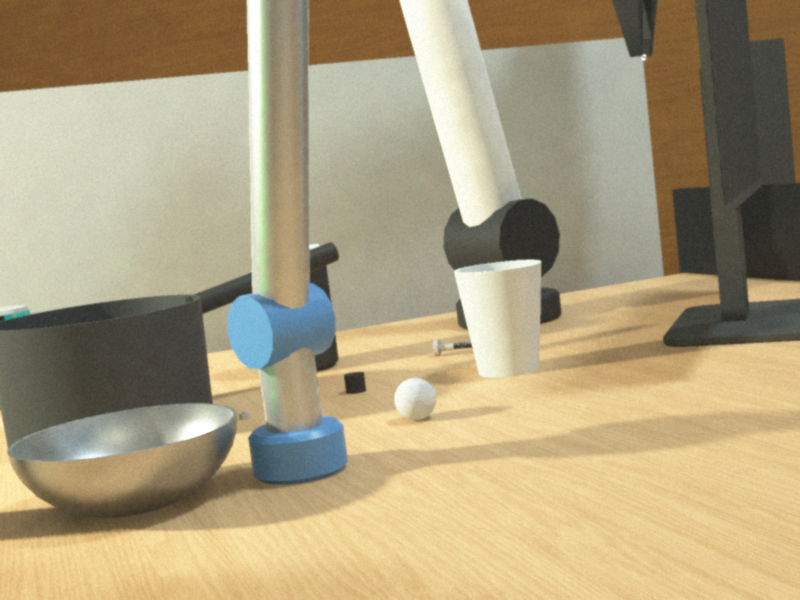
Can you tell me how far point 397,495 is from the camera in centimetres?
74.8

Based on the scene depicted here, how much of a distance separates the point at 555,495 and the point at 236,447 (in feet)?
1.100

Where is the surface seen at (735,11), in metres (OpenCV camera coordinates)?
(0.369, -0.317, 1.241)

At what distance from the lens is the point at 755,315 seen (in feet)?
4.028

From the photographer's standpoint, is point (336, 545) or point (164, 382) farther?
point (164, 382)

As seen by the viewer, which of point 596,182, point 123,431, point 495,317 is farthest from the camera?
point 596,182

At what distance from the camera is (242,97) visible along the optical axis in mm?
1607

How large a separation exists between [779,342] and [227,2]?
11.581 ft

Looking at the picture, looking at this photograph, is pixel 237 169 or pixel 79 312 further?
pixel 237 169

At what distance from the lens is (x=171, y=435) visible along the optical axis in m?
0.877

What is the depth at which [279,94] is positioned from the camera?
76.5 cm

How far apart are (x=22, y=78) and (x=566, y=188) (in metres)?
3.519

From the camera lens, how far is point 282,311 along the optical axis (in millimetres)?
798

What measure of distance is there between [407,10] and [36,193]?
56.0 cm

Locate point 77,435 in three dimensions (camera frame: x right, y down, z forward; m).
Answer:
(-0.247, 0.104, 0.863)

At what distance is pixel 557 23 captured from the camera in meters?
3.813

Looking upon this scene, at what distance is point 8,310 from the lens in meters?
1.278
